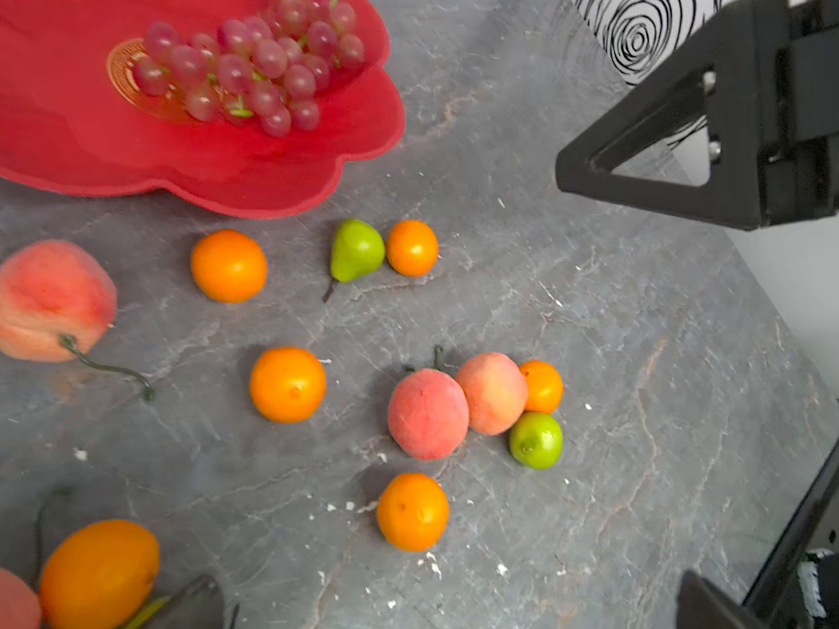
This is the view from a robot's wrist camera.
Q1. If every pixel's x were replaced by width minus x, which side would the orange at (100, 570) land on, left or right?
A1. right

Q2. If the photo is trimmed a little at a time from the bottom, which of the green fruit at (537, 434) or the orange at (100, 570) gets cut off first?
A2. the orange

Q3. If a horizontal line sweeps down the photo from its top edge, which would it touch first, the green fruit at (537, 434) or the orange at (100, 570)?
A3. the green fruit

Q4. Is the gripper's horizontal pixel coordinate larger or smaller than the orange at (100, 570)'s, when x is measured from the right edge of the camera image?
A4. smaller

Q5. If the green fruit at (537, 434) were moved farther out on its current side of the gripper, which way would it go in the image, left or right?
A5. right

